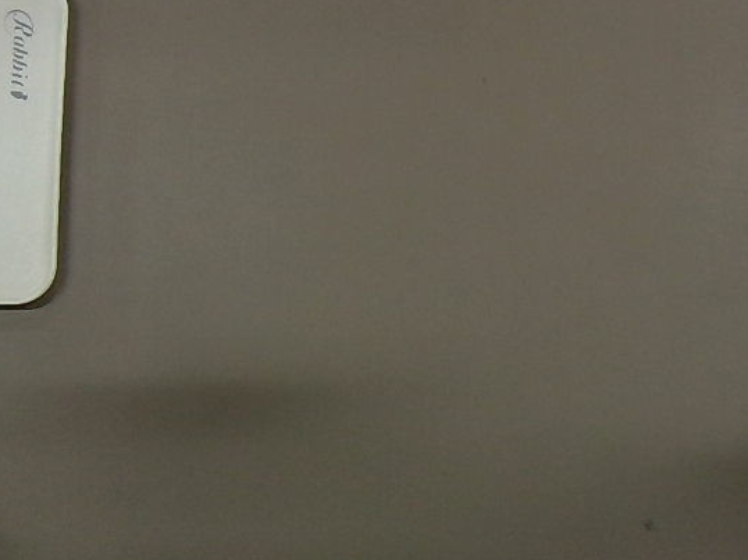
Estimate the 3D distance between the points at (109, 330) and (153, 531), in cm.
18.3
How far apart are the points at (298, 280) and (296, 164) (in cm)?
10.7
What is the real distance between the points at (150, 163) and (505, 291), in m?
0.35
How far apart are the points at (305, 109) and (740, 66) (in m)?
0.41
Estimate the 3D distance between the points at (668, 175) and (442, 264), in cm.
22.2
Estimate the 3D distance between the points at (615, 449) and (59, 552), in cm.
49.3
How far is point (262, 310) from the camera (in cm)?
85.4
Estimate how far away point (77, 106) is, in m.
0.88
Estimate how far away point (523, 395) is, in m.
0.85
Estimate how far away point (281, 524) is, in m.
0.84
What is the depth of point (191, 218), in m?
0.87
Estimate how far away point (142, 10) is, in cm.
88.7
